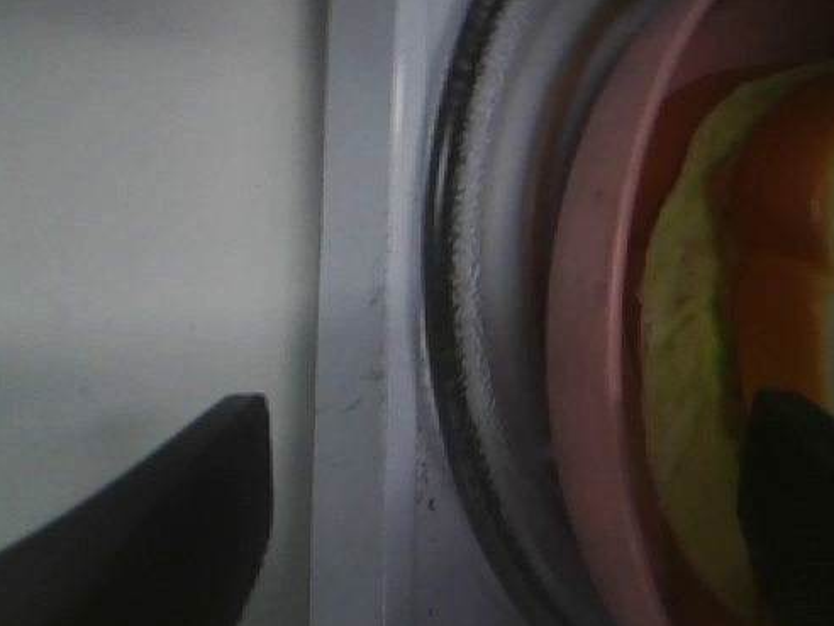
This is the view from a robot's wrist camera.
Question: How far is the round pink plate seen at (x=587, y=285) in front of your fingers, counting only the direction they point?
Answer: 44 millimeters.

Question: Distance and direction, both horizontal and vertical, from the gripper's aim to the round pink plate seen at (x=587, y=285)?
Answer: Right by 15 millimeters, up by 7 millimeters.

